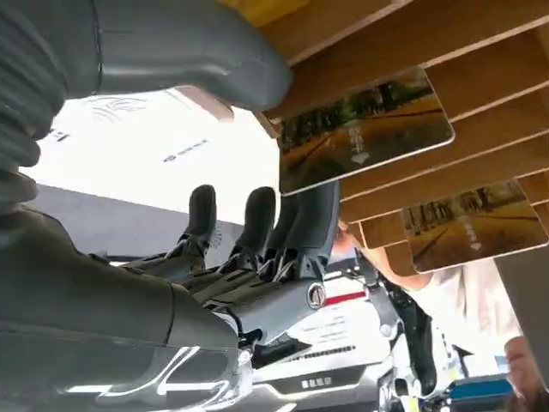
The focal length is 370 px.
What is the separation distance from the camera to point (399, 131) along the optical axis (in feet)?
0.364

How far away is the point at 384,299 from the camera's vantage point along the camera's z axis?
1880mm

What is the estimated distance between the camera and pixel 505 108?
0.149 meters

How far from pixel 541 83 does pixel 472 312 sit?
0.788 m

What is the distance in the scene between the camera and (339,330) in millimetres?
6625

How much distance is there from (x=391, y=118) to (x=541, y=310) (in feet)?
0.867

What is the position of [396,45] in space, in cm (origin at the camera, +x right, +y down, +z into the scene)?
(4.0, -5.3, 12.0)

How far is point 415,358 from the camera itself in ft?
5.830

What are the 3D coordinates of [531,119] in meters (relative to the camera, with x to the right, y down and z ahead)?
(0.104, -0.035, 0.145)

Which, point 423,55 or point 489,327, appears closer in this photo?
point 423,55

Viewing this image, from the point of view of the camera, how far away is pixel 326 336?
6.655 metres

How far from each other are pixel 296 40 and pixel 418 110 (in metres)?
0.045

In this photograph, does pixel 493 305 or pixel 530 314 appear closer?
pixel 530 314

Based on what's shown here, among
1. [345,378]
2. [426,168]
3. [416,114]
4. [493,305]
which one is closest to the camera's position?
[416,114]

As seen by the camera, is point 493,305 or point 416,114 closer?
point 416,114

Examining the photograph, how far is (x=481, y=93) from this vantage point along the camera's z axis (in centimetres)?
13.4

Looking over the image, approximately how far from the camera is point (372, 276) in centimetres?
196.3

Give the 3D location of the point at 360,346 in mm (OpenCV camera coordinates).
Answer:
(1533, 2493, 6493)

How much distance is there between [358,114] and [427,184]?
0.078m

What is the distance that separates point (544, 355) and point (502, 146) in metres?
0.211

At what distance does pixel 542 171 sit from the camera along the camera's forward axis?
16.0cm

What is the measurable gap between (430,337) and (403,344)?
0.163 m

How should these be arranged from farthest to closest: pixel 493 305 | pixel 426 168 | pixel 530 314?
pixel 493 305, pixel 530 314, pixel 426 168
